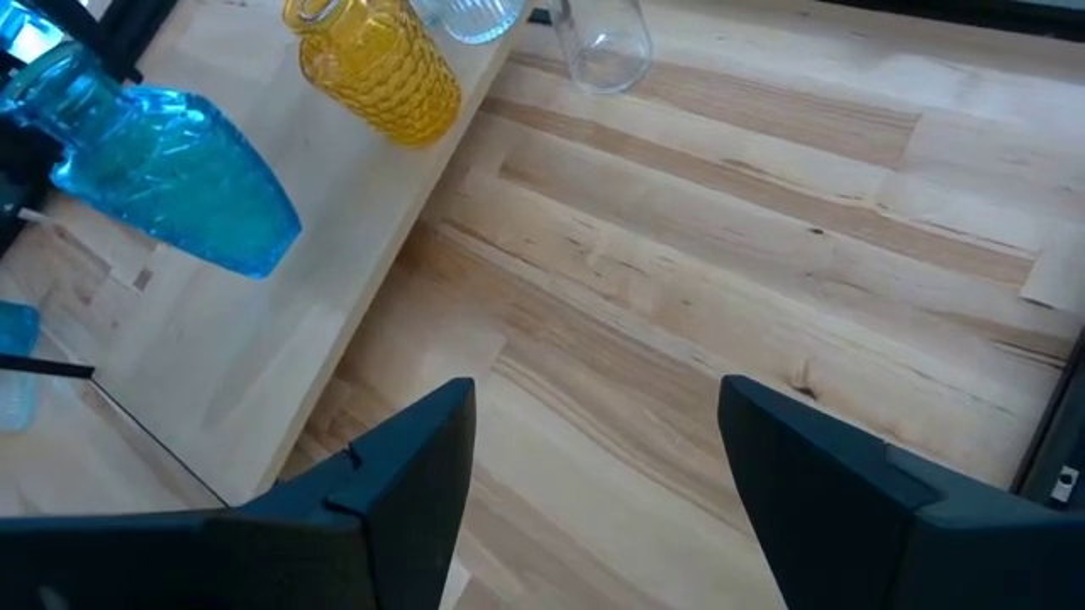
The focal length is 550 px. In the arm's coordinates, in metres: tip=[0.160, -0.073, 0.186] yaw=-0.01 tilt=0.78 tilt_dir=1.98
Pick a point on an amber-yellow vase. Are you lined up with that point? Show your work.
Amber-yellow vase: pixel (370, 58)
Where the gripper would land if it went straight down: (718, 459)
Gap right in the picture: about -0.148 m
Gap up in the picture: about 0.204 m
Picture right, in the arm's axes = (cos(yaw), sin(yaw)) = (cos(-0.01), sin(-0.01)) = (1.000, -0.010)
Picture up, in the arm's axes = (-sin(yaw), cos(yaw)) = (0.010, 1.000)
Move = gap right * picture right + gap up * picture up = -0.148 * (1.000, -0.010) + 0.204 * (0.010, 1.000) = (-0.146, 0.205) m
New position = tip + move = (0.160, -0.073) + (-0.146, 0.205) = (0.014, 0.132) m
Distance to move = sqrt((-0.146)^2 + 0.205^2) = 0.252 m
Lined up (within 0.02 m)? 0.252 >= 0.02, so no
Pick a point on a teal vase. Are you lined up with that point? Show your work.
Teal vase: pixel (160, 163)
Where the gripper would land if it went straight down: (718, 459)
Gap right in the picture: about -0.220 m
Gap up in the picture: about 0.127 m
Picture right, in the arm's axes = (cos(yaw), sin(yaw)) = (cos(-0.01), sin(-0.01)) = (1.000, -0.010)
Picture up, in the arm's axes = (-sin(yaw), cos(yaw)) = (0.010, 1.000)
Move = gap right * picture right + gap up * picture up = -0.220 * (1.000, -0.010) + 0.127 * (0.010, 1.000) = (-0.219, 0.129) m
New position = tip + move = (0.160, -0.073) + (-0.219, 0.129) = (-0.059, 0.056) m
Distance to move = sqrt((-0.219)^2 + 0.129^2) = 0.254 m
Lined up (within 0.02 m)? 0.254 >= 0.02, so no
